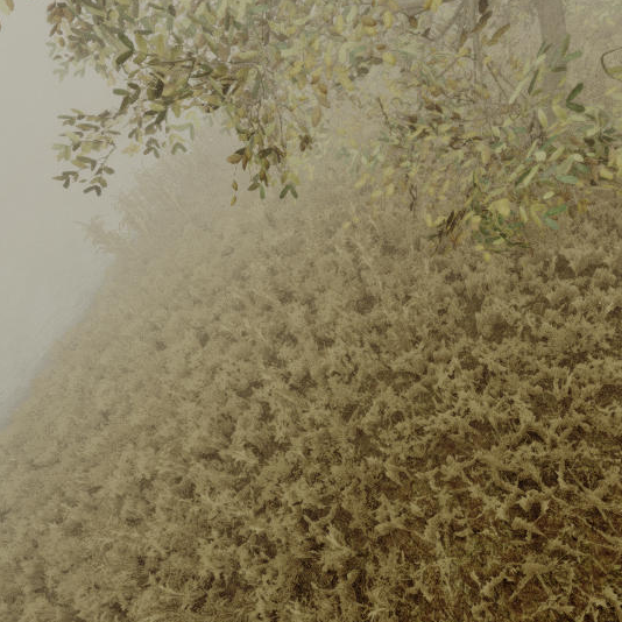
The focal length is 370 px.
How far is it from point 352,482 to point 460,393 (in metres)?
1.92

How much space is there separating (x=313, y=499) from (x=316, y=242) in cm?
512

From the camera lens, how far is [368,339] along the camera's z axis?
6.59 metres

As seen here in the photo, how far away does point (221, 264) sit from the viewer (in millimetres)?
10479

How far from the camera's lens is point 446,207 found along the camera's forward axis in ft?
23.3

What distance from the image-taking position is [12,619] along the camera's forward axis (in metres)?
6.64

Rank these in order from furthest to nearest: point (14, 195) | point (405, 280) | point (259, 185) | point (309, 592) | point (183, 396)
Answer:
point (14, 195), point (183, 396), point (405, 280), point (309, 592), point (259, 185)

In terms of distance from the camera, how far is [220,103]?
2.99 metres

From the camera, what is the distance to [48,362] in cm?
1290

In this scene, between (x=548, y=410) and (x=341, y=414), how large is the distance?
286cm

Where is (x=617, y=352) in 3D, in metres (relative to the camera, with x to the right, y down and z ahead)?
(3.58, 0.49, 4.29)

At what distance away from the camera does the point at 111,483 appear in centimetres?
697

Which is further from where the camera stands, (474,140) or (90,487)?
(90,487)

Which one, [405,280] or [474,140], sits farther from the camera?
[405,280]

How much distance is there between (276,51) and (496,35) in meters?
2.18

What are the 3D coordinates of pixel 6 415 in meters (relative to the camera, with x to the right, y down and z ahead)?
(-9.91, 3.42, 12.13)

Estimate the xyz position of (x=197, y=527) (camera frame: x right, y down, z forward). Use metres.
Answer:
(-1.80, 3.44, 5.83)

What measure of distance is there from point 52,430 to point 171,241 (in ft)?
21.6

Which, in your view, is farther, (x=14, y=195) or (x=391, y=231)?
(x=14, y=195)

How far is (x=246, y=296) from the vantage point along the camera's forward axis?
8.81 meters

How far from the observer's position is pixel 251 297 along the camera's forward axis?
30.4ft

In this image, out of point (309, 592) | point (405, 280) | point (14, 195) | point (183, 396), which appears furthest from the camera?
point (14, 195)

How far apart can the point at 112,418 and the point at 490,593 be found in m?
8.04
